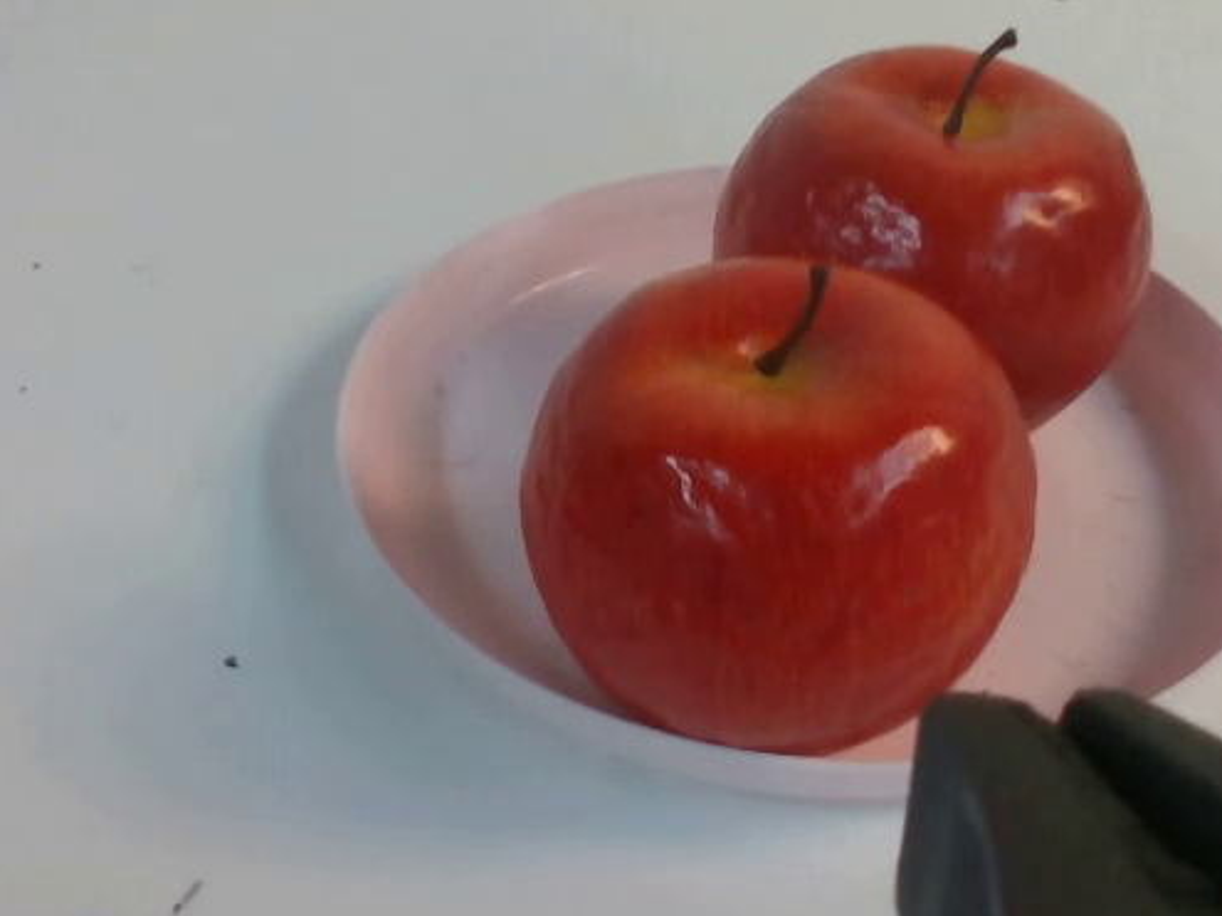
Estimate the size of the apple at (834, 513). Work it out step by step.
Actual span ≈ 7.9 cm
Opposite edges: (525, 466), (1030, 544)
Span in pixels = sqrt((1030 - 525)^2 + (544 - 466)^2) = 511 px
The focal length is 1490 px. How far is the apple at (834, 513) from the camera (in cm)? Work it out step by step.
Depth = focal length * actual span / span in pixels = 1490 * 7.9 / 511 = 23.0 cm
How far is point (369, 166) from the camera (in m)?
0.419
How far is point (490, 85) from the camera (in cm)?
45.1
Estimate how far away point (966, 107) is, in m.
0.271
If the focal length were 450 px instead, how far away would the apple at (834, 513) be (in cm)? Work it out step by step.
Depth = focal length * actual span / span in pixels = 450 * 7.9 / 511 = 7.0 cm
